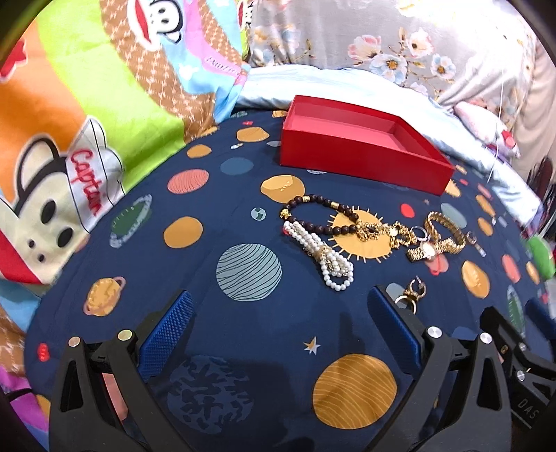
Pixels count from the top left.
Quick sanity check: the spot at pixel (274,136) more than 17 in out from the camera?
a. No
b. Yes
a. No
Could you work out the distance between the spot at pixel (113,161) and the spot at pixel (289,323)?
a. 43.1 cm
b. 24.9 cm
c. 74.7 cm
b. 24.9 cm
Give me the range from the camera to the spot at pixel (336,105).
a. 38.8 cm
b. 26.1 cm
a. 38.8 cm
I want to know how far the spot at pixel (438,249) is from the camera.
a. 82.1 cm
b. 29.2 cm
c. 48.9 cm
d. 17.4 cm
d. 17.4 cm
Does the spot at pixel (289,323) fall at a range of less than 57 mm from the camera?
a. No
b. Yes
a. No
